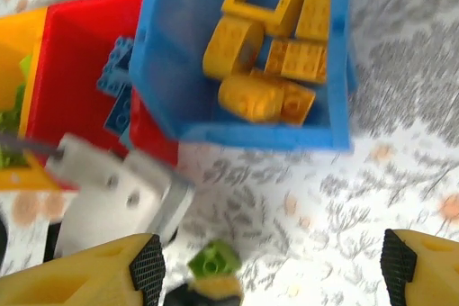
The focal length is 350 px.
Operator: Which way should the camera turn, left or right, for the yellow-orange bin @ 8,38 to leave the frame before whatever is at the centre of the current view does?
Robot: Right
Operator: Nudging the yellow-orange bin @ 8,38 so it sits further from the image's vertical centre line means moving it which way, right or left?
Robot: Left
